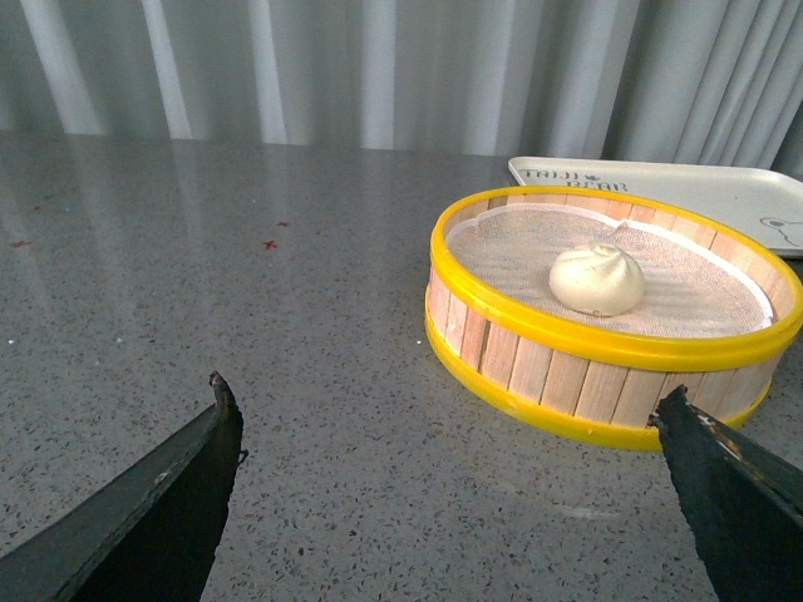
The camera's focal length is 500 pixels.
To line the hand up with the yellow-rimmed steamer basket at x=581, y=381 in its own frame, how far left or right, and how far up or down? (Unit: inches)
3.1 right / 3.3 down
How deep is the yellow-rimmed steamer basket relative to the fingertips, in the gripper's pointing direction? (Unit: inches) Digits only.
4.5
